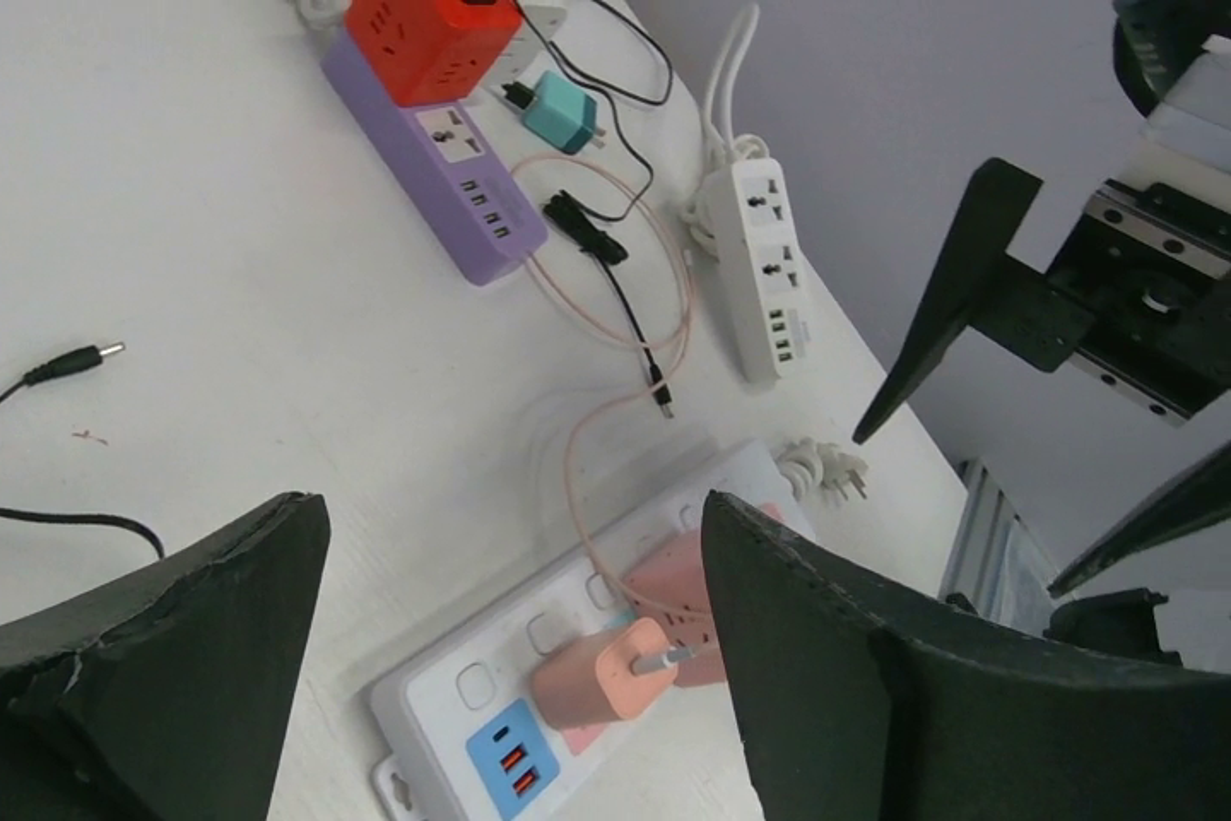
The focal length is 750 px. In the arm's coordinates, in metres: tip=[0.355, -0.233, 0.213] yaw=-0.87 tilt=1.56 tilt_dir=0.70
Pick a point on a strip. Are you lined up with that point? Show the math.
Strip: pixel (467, 693)
Where the gripper would land if it went straight down: (305, 744)
Offset right in the image ≈ 0.054 m
Offset up in the image ≈ 0.020 m
Image right, in the arm's axes = (cos(yaw), sin(yaw)) = (cos(-0.87), sin(-0.87)) = (0.645, -0.764)
Image up, in the arm's axes = (-sin(yaw), cos(yaw)) = (0.764, 0.645)
Move = offset right * image right + offset up * image up = 0.054 * (0.645, -0.764) + 0.020 * (0.764, 0.645) = (0.050, -0.028) m
Goal = tip + move = (0.355, -0.233) + (0.050, -0.028) = (0.405, -0.261) m
Distance to move = sqrt(0.050^2 + (-0.028)^2) = 0.057 m
Lined up (within 0.02 m)? 0.057 >= 0.02, so no
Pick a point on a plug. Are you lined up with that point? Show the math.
Plug: pixel (612, 673)
Where the gripper would land if it went straight down: (305, 744)
Offset right in the image ≈ 0.100 m
Offset up in the image ≈ 0.023 m
Image right, in the arm's axes = (cos(yaw), sin(yaw)) = (cos(-0.87), sin(-0.87)) = (0.645, -0.764)
Image up, in the arm's axes = (-sin(yaw), cos(yaw)) = (0.764, 0.645)
Move = offset right * image right + offset up * image up = 0.100 * (0.645, -0.764) + 0.023 * (0.764, 0.645) = (0.082, -0.062) m
Goal = tip + move = (0.355, -0.233) + (0.082, -0.062) = (0.437, -0.295) m
Distance to move = sqrt(0.082^2 + (-0.062)^2) = 0.103 m
Lined up (within 0.02 m)? 0.103 >= 0.02, so no
